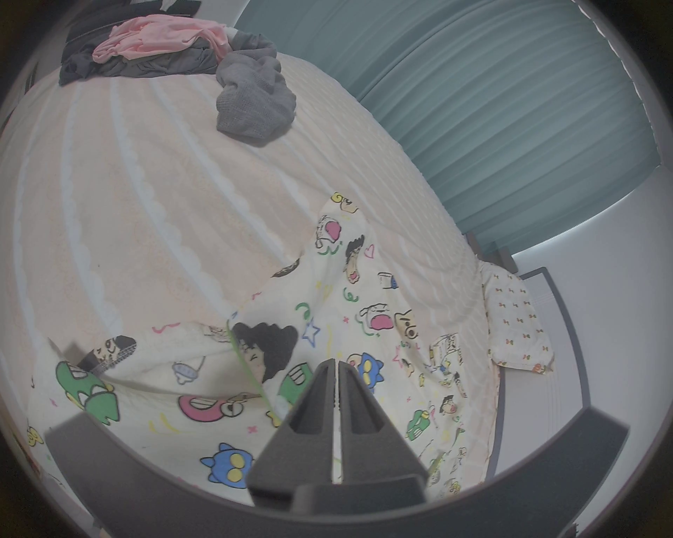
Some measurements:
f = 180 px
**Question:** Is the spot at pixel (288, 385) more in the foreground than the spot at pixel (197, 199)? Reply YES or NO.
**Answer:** YES

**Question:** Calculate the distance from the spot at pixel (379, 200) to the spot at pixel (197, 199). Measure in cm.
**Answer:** 33.2

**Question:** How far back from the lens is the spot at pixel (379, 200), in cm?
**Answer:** 37.1

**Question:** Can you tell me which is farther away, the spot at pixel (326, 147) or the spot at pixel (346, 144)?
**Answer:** spot at pixel (346, 144)

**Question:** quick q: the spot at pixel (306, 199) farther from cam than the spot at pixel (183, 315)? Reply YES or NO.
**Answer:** YES

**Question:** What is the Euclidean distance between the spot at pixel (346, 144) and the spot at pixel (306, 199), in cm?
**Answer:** 28.6

